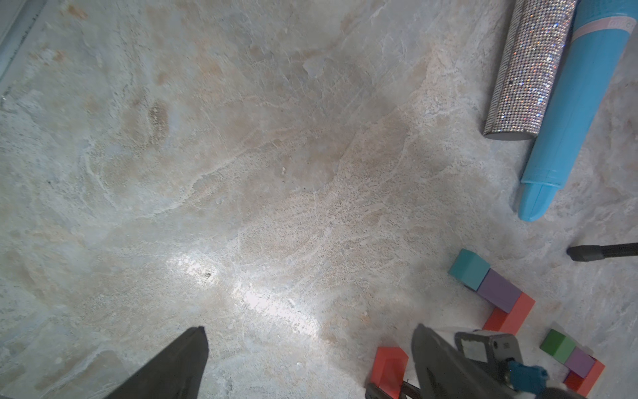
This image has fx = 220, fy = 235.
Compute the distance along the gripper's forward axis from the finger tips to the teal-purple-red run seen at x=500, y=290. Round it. 11 centimetres
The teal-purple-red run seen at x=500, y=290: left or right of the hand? right
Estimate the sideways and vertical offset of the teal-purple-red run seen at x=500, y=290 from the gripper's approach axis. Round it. right 20 centimetres and down 9 centimetres
